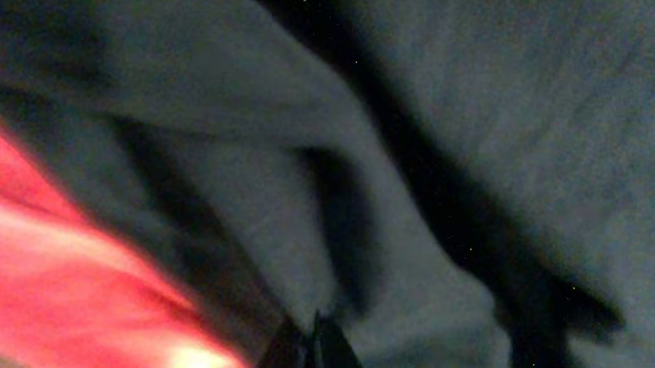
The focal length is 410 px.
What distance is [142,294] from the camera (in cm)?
13.0

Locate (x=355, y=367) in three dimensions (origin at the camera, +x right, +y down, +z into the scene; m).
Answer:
(0.004, 0.030, 0.067)

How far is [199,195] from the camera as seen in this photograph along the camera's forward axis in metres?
0.118

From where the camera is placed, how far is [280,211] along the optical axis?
0.119 m

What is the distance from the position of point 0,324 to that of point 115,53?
9.9cm

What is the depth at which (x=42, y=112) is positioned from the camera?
11.6 cm

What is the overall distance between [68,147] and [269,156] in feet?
0.200

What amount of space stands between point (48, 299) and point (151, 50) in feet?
0.286

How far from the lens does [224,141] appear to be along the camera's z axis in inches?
4.59

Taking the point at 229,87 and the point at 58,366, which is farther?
the point at 58,366

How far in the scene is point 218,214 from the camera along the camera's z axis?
0.119 meters

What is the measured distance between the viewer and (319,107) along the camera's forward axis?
0.114 metres

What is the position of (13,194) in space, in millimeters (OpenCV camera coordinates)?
(-98, 3, 121)

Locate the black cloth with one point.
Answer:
(475, 112)

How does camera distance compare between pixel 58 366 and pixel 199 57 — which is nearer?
pixel 199 57

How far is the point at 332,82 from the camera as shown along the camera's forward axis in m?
0.113

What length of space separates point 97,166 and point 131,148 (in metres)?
0.013
